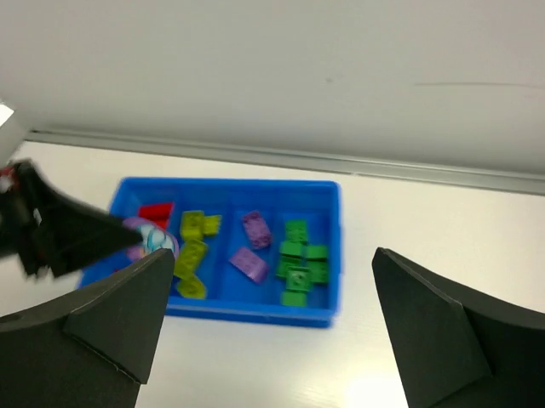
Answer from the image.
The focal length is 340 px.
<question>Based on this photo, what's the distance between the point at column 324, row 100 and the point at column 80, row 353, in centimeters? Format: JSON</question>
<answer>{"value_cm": 53.6}</answer>
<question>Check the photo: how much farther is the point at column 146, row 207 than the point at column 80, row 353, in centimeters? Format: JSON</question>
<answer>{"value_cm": 47.9}</answer>
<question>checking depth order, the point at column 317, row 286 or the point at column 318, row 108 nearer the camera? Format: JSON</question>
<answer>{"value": "point at column 317, row 286"}</answer>
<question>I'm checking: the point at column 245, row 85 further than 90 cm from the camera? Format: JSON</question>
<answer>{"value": false}</answer>
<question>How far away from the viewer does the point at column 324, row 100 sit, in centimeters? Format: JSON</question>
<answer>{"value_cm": 55.5}</answer>
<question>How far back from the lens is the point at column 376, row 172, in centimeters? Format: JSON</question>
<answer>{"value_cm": 61.2}</answer>
